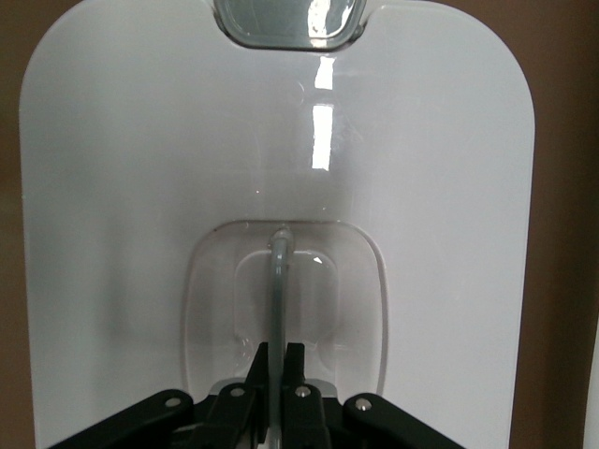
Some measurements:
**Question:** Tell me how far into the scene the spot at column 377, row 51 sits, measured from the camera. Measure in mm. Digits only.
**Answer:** 156

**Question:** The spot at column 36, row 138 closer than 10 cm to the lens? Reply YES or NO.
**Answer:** NO

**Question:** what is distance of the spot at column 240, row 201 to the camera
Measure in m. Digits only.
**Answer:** 0.167

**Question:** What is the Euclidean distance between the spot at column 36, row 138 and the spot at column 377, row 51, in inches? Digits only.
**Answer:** 6.1

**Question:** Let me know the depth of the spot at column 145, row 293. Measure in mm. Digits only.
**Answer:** 175

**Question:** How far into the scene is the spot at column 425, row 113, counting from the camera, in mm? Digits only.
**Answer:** 160

